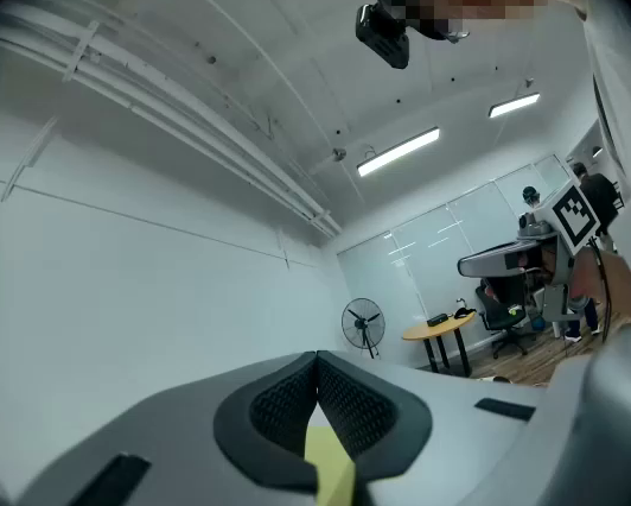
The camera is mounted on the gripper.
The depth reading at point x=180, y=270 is 0.97 metres.
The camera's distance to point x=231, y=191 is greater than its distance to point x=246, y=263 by 0.29 metres.
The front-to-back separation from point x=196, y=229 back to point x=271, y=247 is 0.86 metres.
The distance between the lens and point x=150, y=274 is 0.78 metres.
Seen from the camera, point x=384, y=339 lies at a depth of 2.56 metres.
